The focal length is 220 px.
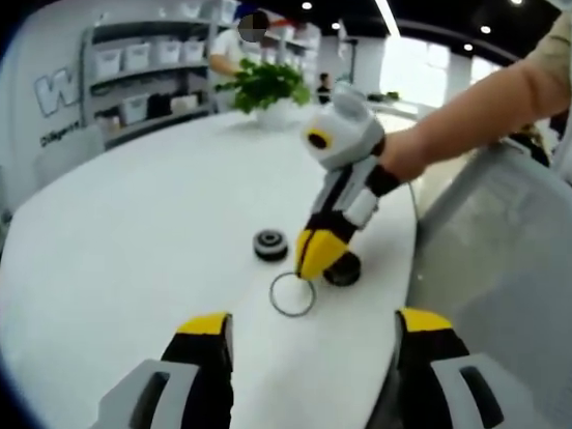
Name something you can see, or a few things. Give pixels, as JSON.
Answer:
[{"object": "ring", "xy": [291, 295]}]

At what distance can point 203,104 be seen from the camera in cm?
258.7

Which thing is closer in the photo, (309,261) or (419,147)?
(309,261)

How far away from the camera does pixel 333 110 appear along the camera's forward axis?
0.196m

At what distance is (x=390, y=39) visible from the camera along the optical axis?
132.08 inches

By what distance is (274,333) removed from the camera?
0.182 m

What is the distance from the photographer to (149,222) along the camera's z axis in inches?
12.72

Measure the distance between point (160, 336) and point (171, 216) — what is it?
0.216 meters

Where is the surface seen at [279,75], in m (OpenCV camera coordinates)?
(-0.039, -0.532, 0.724)

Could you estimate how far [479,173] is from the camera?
22.8 cm

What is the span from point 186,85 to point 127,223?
2815mm

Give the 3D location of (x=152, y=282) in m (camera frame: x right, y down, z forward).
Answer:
(-0.163, 0.081, 0.223)

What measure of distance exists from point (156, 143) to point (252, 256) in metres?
0.783

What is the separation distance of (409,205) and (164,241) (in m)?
0.420

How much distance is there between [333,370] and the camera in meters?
0.149

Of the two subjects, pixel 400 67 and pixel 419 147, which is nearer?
pixel 419 147

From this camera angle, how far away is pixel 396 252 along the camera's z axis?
26.7 cm

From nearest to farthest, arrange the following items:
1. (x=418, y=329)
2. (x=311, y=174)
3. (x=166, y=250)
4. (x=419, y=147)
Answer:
(x=418, y=329) → (x=419, y=147) → (x=166, y=250) → (x=311, y=174)
